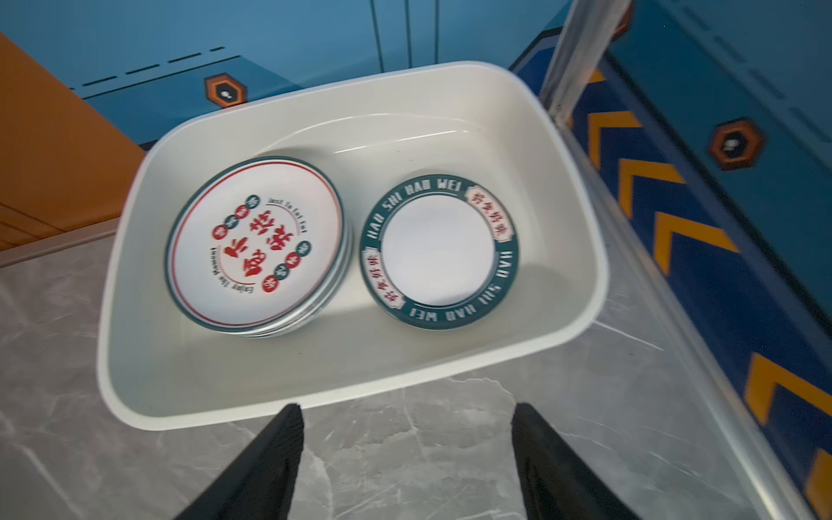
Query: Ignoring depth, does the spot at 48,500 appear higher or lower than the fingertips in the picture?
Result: lower
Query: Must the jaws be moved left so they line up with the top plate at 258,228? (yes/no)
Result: yes
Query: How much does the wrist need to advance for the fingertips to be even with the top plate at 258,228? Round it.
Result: 10 in
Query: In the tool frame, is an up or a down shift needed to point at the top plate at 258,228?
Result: down
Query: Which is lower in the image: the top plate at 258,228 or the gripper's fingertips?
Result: the gripper's fingertips
